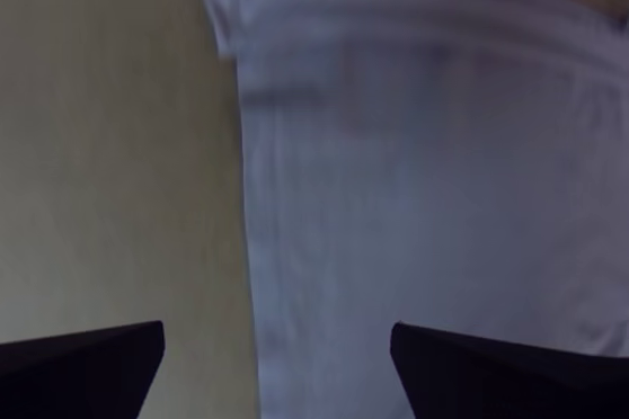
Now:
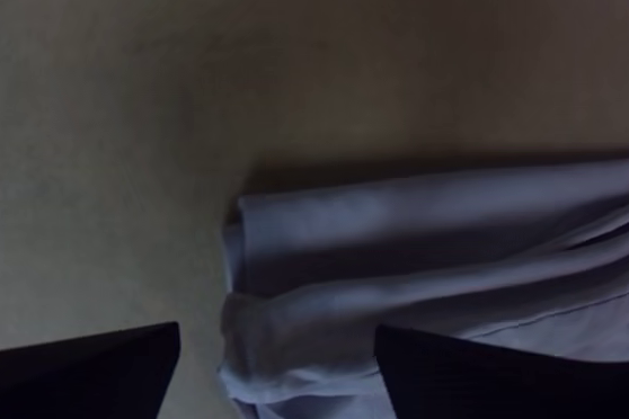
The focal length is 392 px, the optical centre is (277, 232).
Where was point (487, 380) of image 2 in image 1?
on the gripper
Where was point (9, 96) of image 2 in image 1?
out of view
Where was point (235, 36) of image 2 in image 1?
out of view
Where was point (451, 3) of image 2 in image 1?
out of view
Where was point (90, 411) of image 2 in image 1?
on the gripper
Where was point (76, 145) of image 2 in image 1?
out of view
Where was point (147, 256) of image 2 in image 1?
out of view
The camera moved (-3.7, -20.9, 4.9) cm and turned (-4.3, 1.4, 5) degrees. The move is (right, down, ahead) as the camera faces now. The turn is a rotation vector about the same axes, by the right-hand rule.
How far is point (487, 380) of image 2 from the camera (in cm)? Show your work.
Match in image 1: it moves with the camera, so can't triangulate
Estimated depth ~ 6.0 cm
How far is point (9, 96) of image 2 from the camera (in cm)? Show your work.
Match in image 1: out of view, so can't triangulate
Estimated depth ~ 13.1 cm
